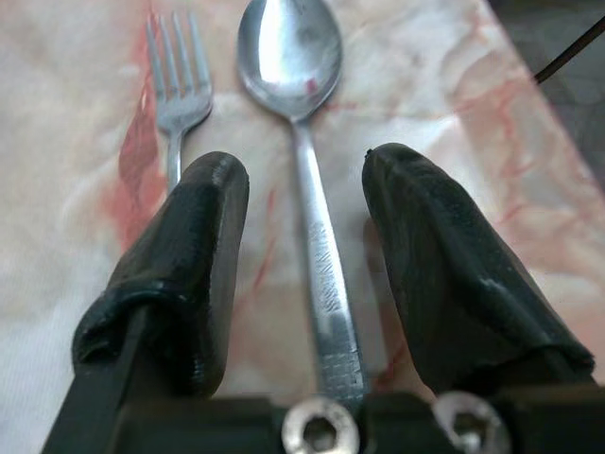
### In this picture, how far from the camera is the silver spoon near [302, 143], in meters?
0.135 m.

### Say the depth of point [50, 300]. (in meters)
0.119 m.

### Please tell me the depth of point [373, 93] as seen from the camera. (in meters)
0.153 m.

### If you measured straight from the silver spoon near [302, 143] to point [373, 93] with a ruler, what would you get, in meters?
0.041 m.

